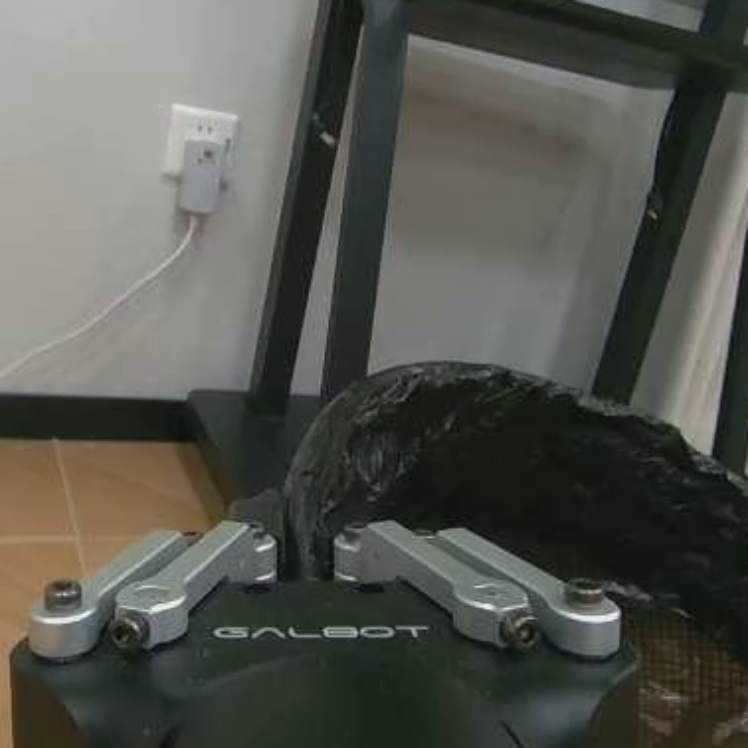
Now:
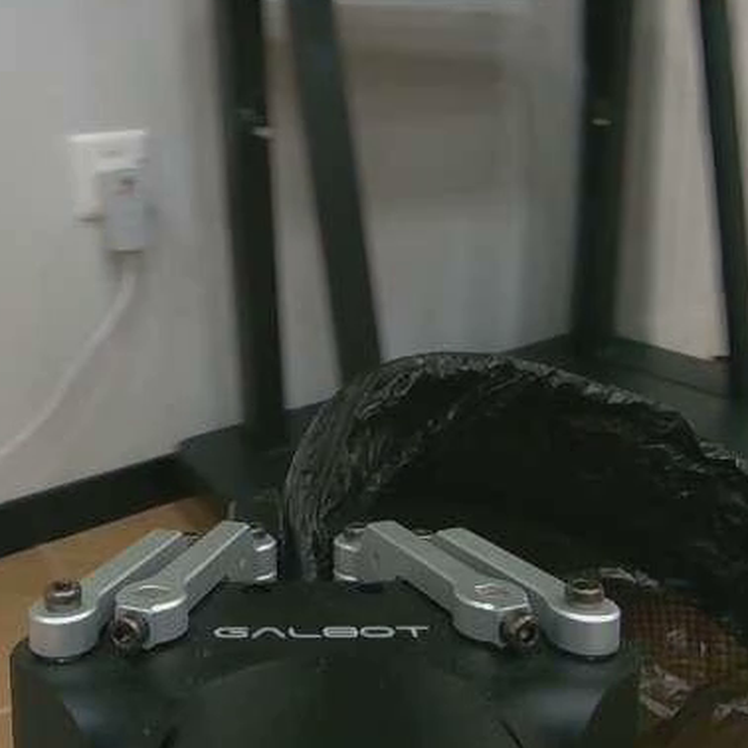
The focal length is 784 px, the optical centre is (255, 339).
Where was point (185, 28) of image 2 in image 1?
[294, 39]
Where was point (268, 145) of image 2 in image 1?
[333, 153]
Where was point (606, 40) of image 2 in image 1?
[679, 145]
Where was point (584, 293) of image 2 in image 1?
[603, 373]
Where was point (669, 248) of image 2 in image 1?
[698, 355]
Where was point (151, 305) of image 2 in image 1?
[201, 266]
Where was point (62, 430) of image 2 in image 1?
[96, 348]
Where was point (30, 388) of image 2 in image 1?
[80, 305]
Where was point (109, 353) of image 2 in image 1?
[154, 296]
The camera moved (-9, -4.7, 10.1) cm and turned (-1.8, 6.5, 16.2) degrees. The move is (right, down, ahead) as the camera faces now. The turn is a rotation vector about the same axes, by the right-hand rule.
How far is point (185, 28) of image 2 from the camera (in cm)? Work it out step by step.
In image 1: (294, 39)
Lens distortion: small
Corrected for the turn = (294, 39) rotated by (1.8, -6.5, -16.2) degrees = (116, 22)
Disparity in x = 116 - 185 = -69 px
Pixels from centre = 116 - 255 = -139 px
Depth = (focal length × move right - pixels from centre × move ahead) / disparity = (784 × (-9) - (-139) × 10.1) / (-69) = (-7056 - (-1403.9)) / (-69) = -5652.1 / (-69) = 81.9 cm
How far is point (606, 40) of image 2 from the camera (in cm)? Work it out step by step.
In image 1: (679, 145)
Lens distortion: small
Corrected for the turn = (679, 145) rotated by (1.8, -6.5, -16.2) degrees = (505, 34)
Disparity in x = 505 - 606 = -101 px
Pixels from centre = 505 - 255 = 250 px
Depth = (focal length × move right - pixels from centre × move ahead) / disparity = (784 × (-9) - 250 × 10.1) / (-101) = (-7056 - 2525) / (-101) = -9581 / (-101) = 94.9 cm
